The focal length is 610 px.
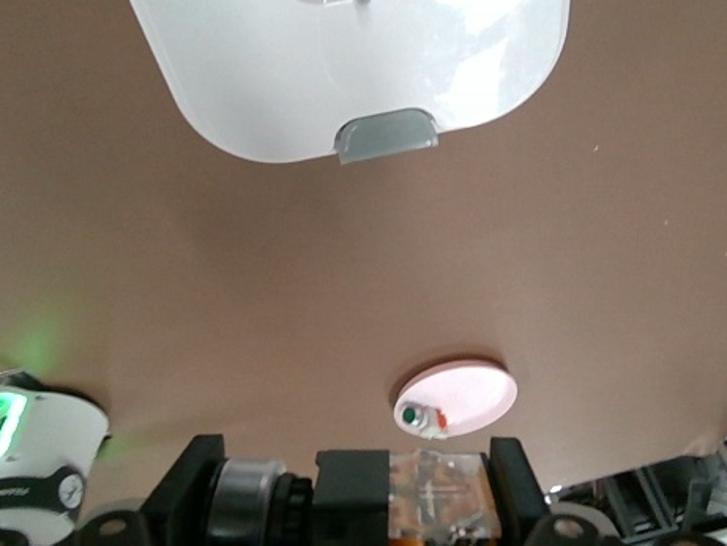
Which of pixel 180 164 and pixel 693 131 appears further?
pixel 693 131

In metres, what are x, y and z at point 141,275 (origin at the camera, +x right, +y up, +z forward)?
(-0.239, -0.002, 0.670)

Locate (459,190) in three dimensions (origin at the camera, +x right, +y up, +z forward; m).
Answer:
(0.102, 0.087, 0.637)

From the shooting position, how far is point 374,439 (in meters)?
1.00

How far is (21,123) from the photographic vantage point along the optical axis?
523mm

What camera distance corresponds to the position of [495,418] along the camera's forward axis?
0.97 metres

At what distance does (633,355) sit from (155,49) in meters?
0.83

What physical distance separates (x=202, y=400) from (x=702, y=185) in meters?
0.69

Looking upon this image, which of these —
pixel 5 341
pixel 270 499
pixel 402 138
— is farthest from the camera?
pixel 5 341

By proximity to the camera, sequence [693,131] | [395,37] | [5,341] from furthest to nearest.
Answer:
[5,341], [693,131], [395,37]

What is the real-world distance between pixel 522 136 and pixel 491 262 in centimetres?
18.0

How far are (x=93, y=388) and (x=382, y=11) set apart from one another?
658 millimetres

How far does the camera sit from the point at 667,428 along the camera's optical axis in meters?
1.13

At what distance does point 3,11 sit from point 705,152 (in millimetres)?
669

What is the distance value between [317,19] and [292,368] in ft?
1.86

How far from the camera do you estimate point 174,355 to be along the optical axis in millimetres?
777

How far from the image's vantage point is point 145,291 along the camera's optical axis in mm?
687

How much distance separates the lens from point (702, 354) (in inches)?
37.43

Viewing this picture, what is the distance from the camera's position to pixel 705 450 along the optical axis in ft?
4.04

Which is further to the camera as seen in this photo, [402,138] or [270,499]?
[402,138]

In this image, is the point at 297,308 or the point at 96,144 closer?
the point at 96,144

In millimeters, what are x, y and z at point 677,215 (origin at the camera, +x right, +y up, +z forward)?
(376, 69, 709)

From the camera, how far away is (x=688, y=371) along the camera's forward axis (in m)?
0.98
